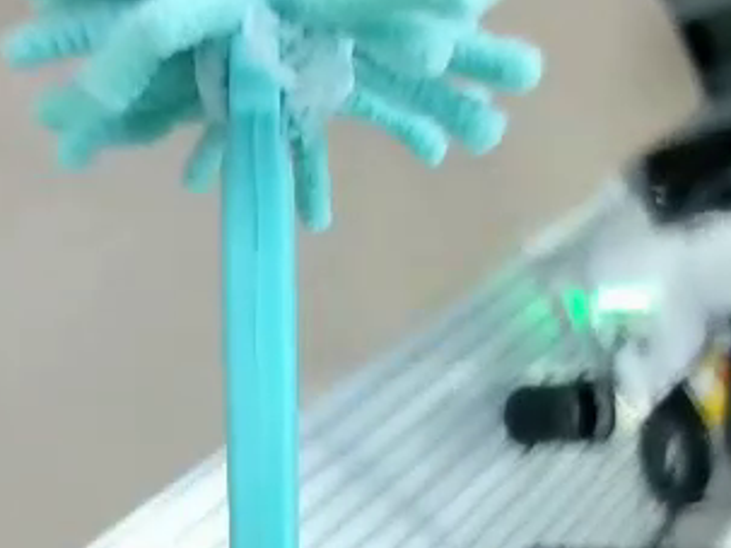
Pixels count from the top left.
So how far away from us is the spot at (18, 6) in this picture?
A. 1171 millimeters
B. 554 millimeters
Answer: B. 554 millimeters
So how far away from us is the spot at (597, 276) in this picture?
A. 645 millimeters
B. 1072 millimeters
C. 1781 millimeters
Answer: B. 1072 millimeters
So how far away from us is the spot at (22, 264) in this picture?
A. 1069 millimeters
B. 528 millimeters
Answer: B. 528 millimeters
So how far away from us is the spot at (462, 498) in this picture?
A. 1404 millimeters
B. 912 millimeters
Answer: B. 912 millimeters
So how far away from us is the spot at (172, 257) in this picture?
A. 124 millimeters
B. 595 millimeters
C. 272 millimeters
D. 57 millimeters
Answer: B. 595 millimeters
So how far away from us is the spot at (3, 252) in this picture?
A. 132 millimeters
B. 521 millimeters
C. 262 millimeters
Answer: B. 521 millimeters
